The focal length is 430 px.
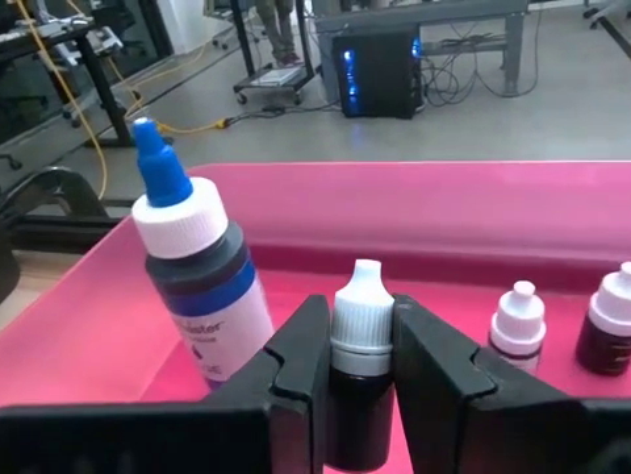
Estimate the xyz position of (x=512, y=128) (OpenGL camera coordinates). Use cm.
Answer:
(99.8, 55.1, -213.8)

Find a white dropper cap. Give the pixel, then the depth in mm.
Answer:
[360, 323], 95 mm

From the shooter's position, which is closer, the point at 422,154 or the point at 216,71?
the point at 422,154

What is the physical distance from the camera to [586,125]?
2.032m

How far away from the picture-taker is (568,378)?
0.539 ft

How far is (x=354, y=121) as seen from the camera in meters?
2.538

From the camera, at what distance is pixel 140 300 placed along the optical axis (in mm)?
194

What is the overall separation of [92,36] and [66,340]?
3.141 metres

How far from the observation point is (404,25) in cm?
232.4

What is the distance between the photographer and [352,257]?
227 millimetres

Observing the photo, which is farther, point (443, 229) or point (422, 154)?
point (422, 154)

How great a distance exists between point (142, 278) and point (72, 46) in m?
3.271

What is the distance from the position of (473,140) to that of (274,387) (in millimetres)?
2248

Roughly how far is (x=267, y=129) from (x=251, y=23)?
1284mm

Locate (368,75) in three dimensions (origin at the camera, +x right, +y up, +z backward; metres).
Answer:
(0.307, 0.924, -2.437)

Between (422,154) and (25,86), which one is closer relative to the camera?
(422,154)

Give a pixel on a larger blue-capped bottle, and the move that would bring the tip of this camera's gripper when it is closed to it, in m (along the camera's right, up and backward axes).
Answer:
(193, 270), offset (-0.050, 0.008, -0.026)

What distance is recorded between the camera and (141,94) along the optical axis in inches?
144.98

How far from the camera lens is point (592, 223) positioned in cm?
17.8
